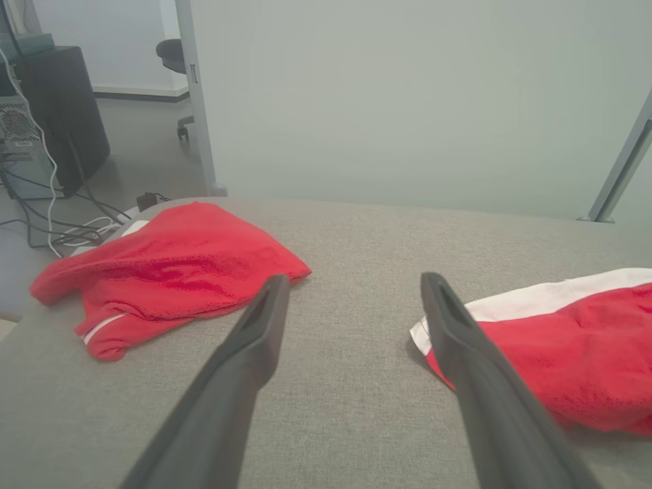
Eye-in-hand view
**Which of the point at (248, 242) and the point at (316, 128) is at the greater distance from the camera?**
point at (316, 128)

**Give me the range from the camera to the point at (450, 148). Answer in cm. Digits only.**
75.3

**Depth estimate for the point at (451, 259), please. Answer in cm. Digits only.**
38.1

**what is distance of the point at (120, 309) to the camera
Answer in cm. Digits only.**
28.6

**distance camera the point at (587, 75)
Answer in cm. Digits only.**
64.6

